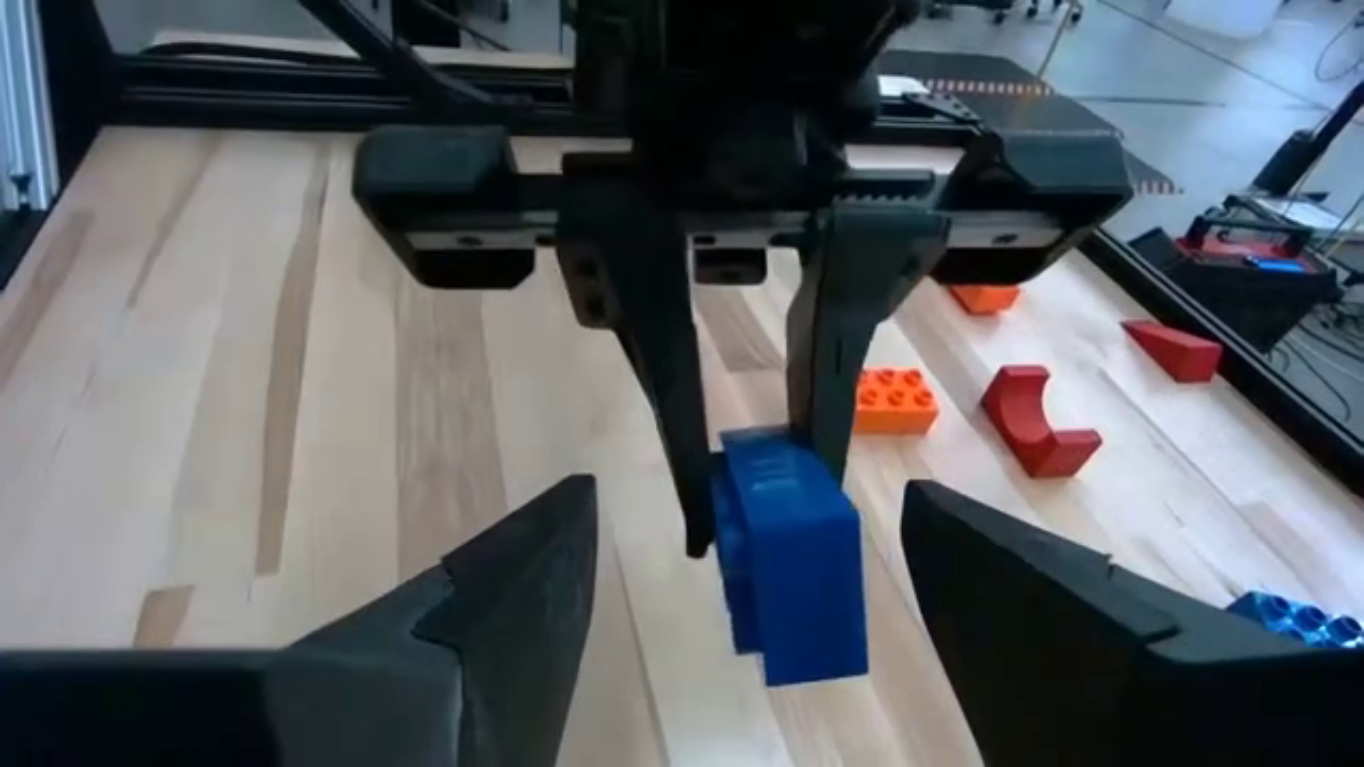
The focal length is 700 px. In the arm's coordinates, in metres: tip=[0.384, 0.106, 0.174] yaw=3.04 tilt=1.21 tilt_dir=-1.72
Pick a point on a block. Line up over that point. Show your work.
Block: pixel (793, 559)
Spot straight below the gripper: (740, 565)
Error right in the image ≈ 0.009 m
Error up in the image ≈ 0.002 m
Image right, in the arm's axes = (cos(yaw), sin(yaw)) = (cos(3.04), sin(3.04)) = (-0.995, 0.101)
Image up, in the arm's axes = (-sin(yaw), cos(yaw)) = (-0.101, -0.995)
Move = error right * image right + error up * image up = 0.009 * (-0.995, 0.101) + 0.002 * (-0.101, -0.995) = (-0.009, -0.001) m
Target = tip + move = (0.384, 0.106) + (-0.009, -0.001) = (0.375, 0.105) m
Length of the move = sqrt((-0.009)^2 + (-0.001)^2) = 0.009 m
Lined up before moving (within 0.02 m)? 0.009 < 0.02, so yes
